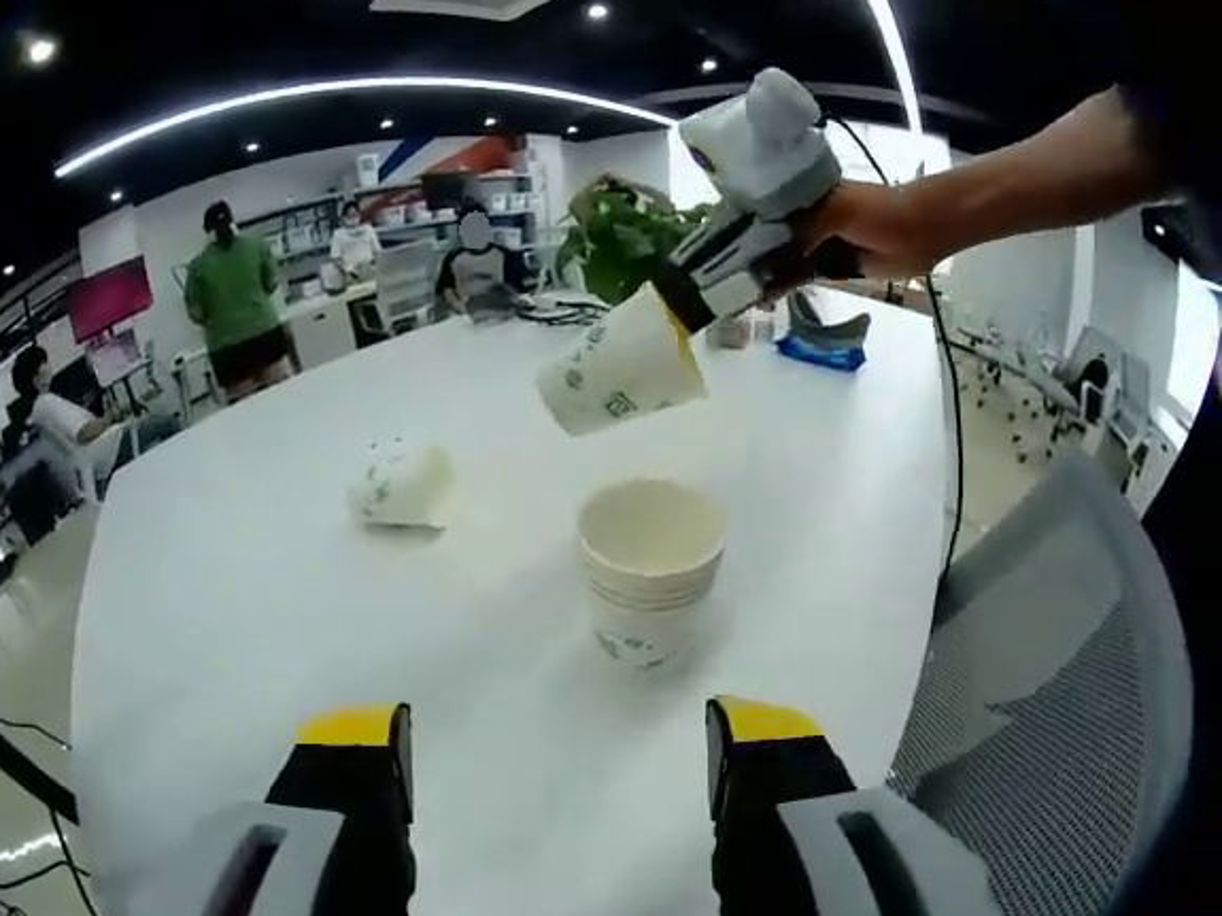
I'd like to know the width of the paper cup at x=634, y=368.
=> 6.1 cm
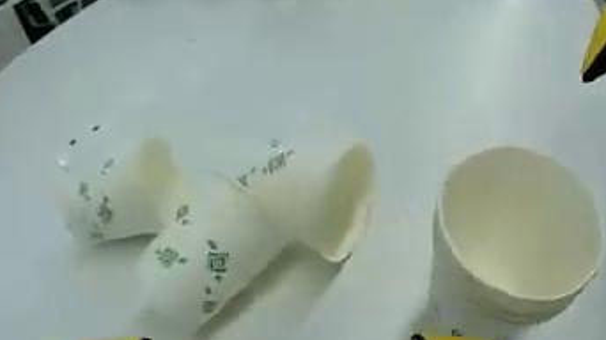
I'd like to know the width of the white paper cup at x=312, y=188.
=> 6.0 cm
